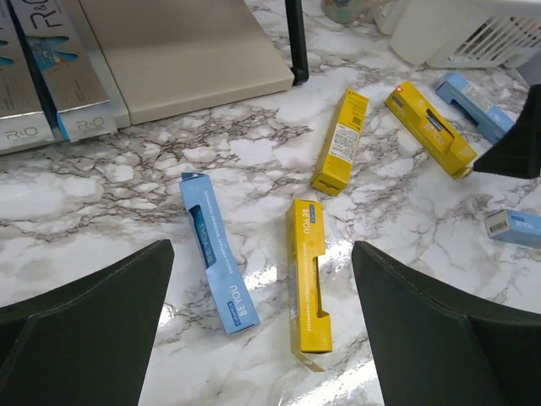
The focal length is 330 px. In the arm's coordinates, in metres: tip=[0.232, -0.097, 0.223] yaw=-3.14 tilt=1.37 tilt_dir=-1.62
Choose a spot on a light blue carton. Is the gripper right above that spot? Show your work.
Light blue carton: pixel (237, 312)
Going straight down, the gripper lands at: (209, 320)
Offset right in the picture ≈ 0.022 m
Offset up in the picture ≈ 0.002 m
Picture right, in the arm's axes = (cos(yaw), sin(yaw)) = (cos(-3.14), sin(-3.14)) = (-1.000, -0.002)
Picture up, in the arm's axes = (-sin(yaw), cos(yaw)) = (0.002, -1.000)
Move = offset right × picture right + offset up × picture up = 0.022 × (-1.000, -0.002) + 0.002 × (0.002, -1.000) = (-0.022, -0.002) m
Goal = tip + move = (0.232, -0.097) + (-0.022, -0.002) = (0.210, -0.099) m
Length of the move = √((-0.022)² + (-0.002)²) = 0.022 m
Lined up (within 0.02 m)? 0.022 ≥ 0.02, so no
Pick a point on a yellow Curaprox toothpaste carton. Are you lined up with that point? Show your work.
Yellow Curaprox toothpaste carton: pixel (335, 162)
Going straight down, the gripper lands at: (209, 320)
Offset right in the picture ≈ 0.134 m
Offset up in the picture ≈ 0.188 m
Picture right, in the arm's axes = (cos(yaw), sin(yaw)) = (cos(-3.14), sin(-3.14)) = (-1.000, -0.002)
Picture up, in the arm's axes = (-sin(yaw), cos(yaw)) = (0.002, -1.000)
Move = offset right × picture right + offset up × picture up = 0.134 × (-1.000, -0.002) + 0.188 × (0.002, -1.000) = (-0.134, -0.188) m
Goal = tip + move = (0.232, -0.097) + (-0.134, -0.188) = (0.098, -0.285) m
Length of the move = √((-0.134)² + (-0.188)²) = 0.231 m
Lined up (within 0.02 m)? 0.231 ≥ 0.02, so no
